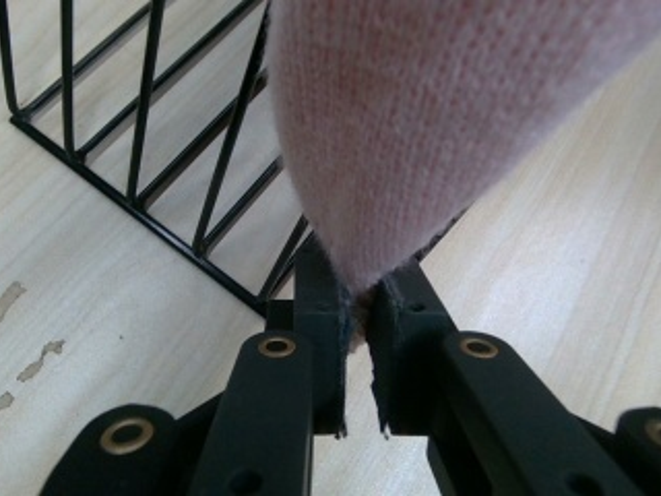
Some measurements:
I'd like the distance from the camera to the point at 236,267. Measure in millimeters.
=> 175 mm
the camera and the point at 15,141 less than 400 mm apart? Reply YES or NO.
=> YES
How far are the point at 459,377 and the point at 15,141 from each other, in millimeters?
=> 197 mm
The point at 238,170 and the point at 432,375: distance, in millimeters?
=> 135 mm
